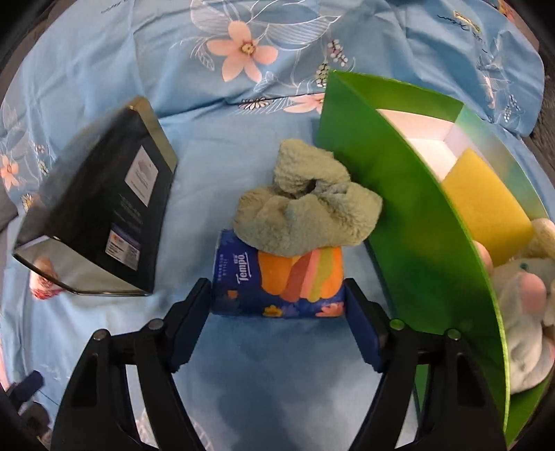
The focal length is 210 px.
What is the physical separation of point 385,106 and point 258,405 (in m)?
0.254

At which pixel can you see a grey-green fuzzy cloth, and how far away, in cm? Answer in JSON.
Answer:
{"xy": [305, 208], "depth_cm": 9.8}

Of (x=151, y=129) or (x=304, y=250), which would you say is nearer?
(x=304, y=250)

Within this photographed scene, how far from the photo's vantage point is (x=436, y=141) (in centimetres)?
20.0

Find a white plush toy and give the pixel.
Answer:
(520, 305)

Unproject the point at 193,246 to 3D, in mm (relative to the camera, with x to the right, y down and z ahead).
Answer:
(-63, 15, 149)

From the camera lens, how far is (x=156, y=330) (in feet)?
0.218

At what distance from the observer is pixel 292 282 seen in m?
0.103

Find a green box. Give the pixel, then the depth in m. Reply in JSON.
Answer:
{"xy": [409, 215], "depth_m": 0.087}

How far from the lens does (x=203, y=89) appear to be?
0.226 m

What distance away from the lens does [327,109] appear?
14.5cm

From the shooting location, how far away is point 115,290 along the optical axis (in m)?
0.122

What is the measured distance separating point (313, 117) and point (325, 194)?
164 mm

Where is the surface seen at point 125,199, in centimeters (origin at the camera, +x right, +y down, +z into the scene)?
(-10.0, -1.8, 11.3)

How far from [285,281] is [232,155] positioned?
0.464 ft

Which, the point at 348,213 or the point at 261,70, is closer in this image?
the point at 348,213

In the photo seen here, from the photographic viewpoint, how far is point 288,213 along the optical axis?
10.3 centimetres

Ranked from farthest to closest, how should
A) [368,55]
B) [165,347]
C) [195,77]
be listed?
1. [368,55]
2. [195,77]
3. [165,347]

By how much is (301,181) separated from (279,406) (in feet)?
0.432

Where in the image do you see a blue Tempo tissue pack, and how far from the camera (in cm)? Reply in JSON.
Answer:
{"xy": [281, 281], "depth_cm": 10.4}

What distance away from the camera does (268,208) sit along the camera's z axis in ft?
0.361

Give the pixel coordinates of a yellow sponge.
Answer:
(486, 208)
